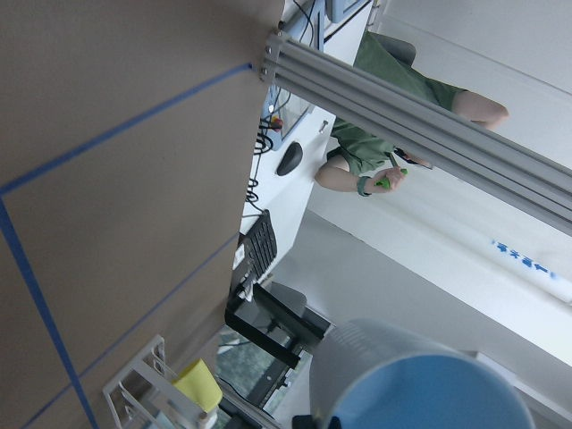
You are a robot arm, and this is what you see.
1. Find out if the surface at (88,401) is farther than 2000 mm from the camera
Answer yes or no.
No
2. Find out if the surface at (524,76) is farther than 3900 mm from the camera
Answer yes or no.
No
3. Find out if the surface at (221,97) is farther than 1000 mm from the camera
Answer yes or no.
No
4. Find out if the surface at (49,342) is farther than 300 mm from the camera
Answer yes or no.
Yes
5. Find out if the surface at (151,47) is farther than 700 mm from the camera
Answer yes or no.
No
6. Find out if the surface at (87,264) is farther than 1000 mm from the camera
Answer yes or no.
No
